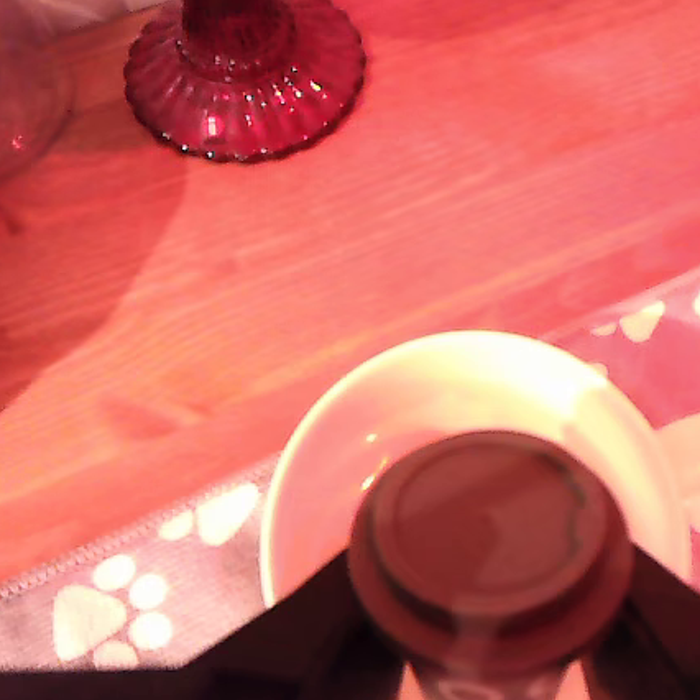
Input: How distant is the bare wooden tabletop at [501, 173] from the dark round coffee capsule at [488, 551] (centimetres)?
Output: approx. 21.0 cm
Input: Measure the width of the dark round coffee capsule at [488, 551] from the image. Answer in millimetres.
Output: approx. 31 mm
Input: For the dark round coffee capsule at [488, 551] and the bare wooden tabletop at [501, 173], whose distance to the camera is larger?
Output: the bare wooden tabletop
